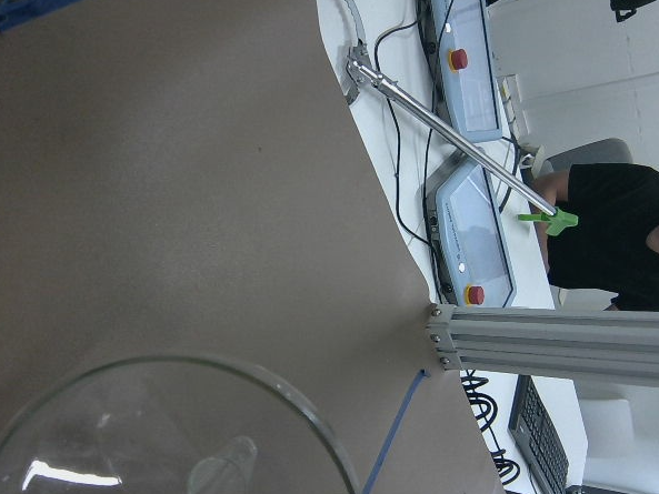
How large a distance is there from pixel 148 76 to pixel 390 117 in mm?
456

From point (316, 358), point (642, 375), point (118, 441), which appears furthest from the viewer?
point (642, 375)

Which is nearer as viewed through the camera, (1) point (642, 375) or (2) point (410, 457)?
(1) point (642, 375)

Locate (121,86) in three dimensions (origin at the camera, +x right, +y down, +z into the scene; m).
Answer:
(-0.106, -0.082, 0.263)

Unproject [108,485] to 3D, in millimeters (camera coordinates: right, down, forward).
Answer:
(-96, 104, 222)

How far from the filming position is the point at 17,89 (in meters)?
0.222

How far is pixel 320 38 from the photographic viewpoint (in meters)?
0.399

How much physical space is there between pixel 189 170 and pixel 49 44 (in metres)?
0.090

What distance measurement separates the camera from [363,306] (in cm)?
42.7

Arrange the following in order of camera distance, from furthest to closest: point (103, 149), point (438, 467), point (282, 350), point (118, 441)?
1. point (438, 467)
2. point (282, 350)
3. point (103, 149)
4. point (118, 441)

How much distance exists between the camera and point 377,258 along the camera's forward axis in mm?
449

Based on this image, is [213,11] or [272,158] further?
[272,158]

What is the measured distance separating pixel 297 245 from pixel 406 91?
44.9 centimetres

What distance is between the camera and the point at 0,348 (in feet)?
0.691

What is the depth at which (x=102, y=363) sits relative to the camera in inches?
9.67

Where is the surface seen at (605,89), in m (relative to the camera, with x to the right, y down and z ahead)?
(1.108, -0.635, 2.087)

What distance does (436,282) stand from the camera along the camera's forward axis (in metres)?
0.769

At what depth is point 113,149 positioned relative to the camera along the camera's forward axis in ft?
0.844

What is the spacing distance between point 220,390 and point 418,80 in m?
0.609

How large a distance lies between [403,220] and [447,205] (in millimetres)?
85

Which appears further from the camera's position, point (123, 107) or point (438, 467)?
point (438, 467)

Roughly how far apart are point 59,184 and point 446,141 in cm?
68.1

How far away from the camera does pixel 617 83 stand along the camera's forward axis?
81.08 inches
